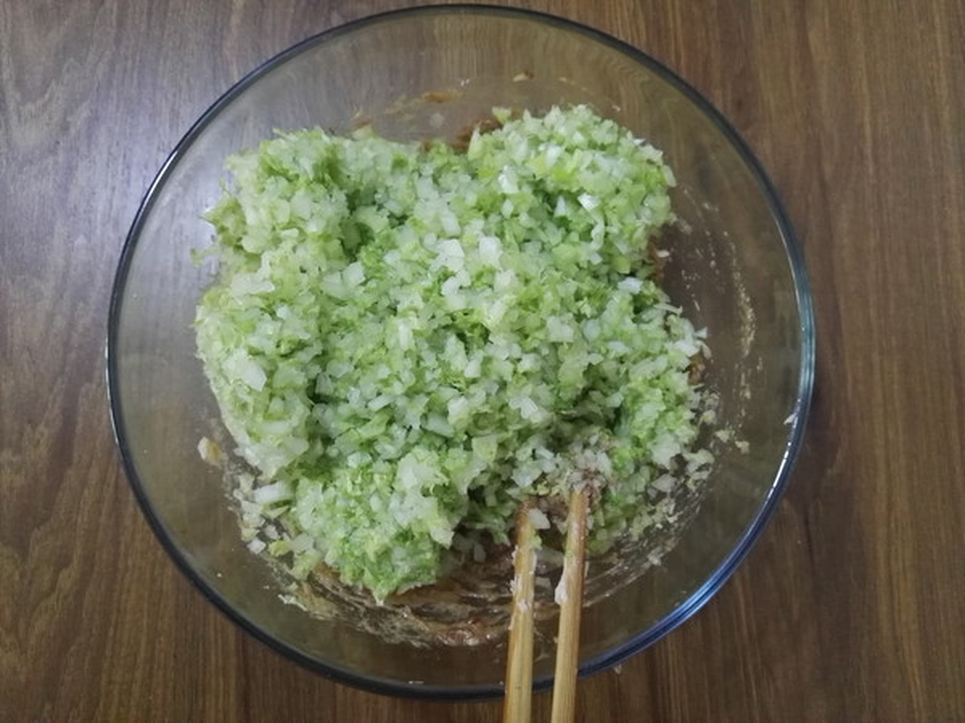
Q1. Does the green minced vegetable lie beyond 86 cm of the camera? (Y/N)
A1. N.

Q2. depth from camera for the spot at x=552, y=283
A2. 47.1 cm.

Q3. What is the Euclidean distance between the spot at x=552, y=283 and the green minced vegetable near x=447, y=343?
A3. 4.0 cm.

Q4. I'd like to know the distance between the spot at x=751, y=180 and the spot at x=767, y=71.
A4. 7.4 cm.

Q5. How far from the camera would you say the spot at x=82, y=183 is?
A5. 54.9 cm.

Q6. How far off is the spot at x=751, y=180 from whoever took this picture?
A6. 50.1 cm.

Q7. What's the distance from my viewpoint to the spot at x=767, y=71?
A7. 55.3 cm.

